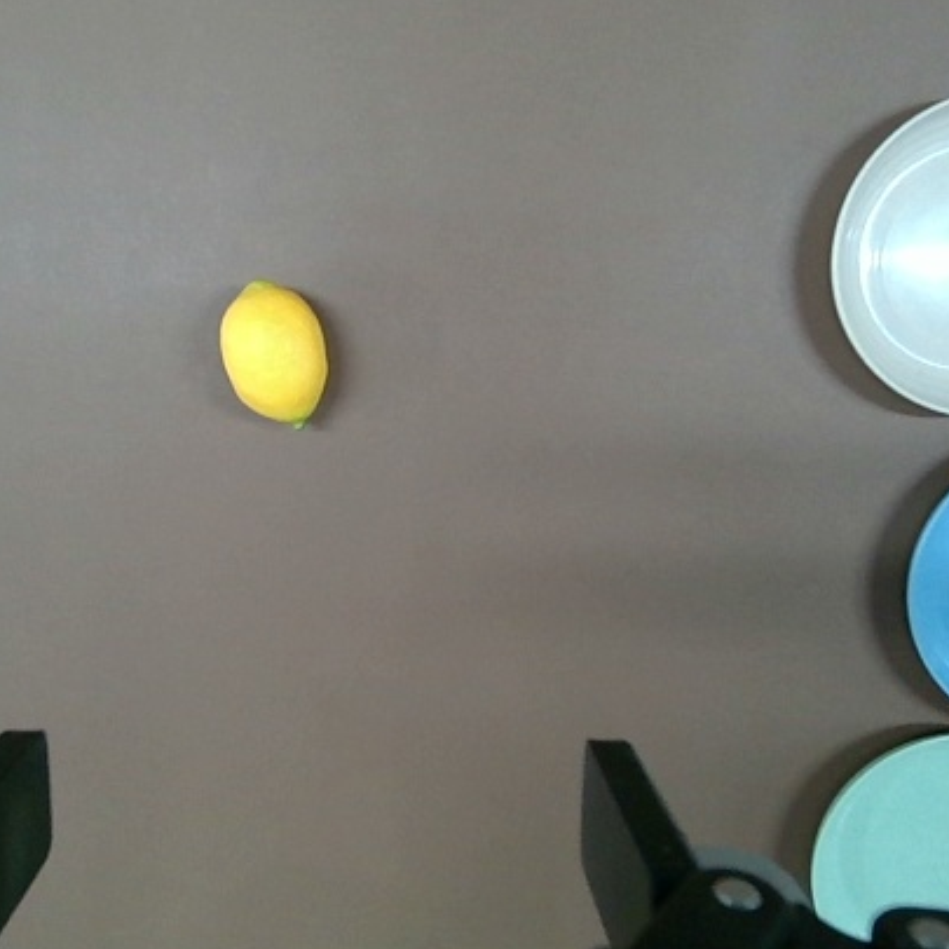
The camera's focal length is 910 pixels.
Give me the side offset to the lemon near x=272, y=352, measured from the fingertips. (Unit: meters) That's 0.052 meters left.
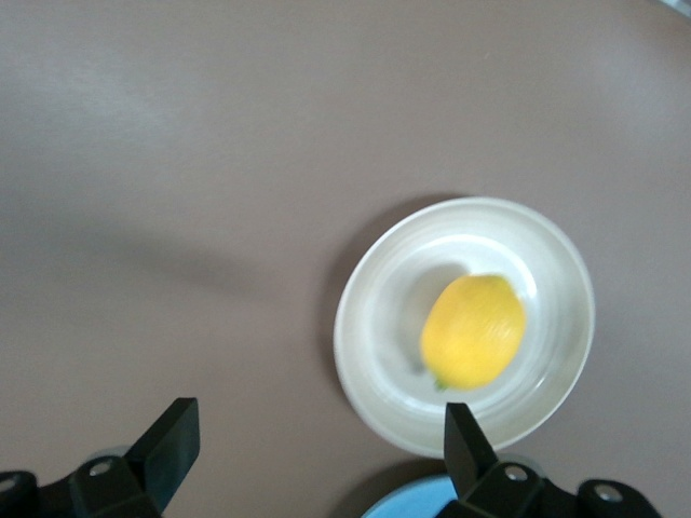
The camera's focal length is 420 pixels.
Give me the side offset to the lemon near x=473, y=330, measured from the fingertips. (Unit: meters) That's 0.090 meters right.
